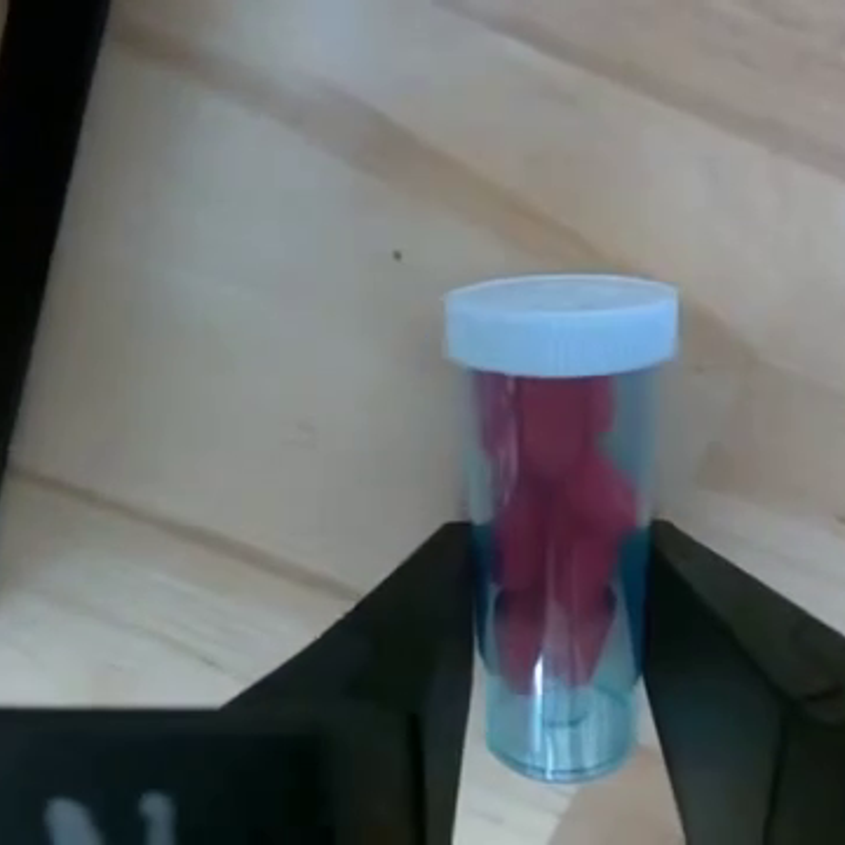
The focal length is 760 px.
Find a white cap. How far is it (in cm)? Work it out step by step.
Position in the image: (564, 322)
Edges: (444, 326), (677, 326)
Span in the image = 677 - 444 = 233 px
Actual span ~ 2.7 cm
Depth = focal length * actual span / span in the image = 760 * 2.7 / 233 = 8.8 cm
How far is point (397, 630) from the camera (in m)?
0.072
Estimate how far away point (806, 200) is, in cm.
9.5
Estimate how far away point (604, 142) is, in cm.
9.3
